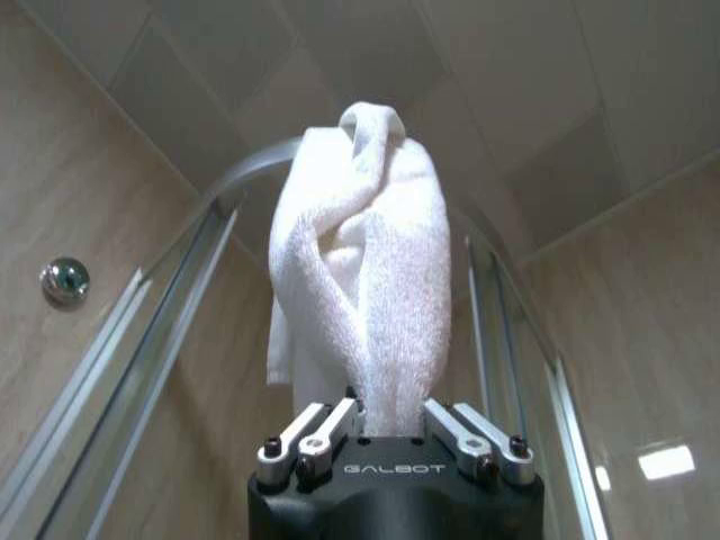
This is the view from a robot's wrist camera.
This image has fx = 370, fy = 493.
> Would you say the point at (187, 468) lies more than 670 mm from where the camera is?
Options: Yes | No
Yes
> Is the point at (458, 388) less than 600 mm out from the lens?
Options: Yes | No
No
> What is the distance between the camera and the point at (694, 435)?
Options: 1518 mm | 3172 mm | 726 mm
726 mm
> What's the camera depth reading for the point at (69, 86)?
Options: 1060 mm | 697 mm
1060 mm
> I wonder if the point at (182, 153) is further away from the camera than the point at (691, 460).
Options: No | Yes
Yes
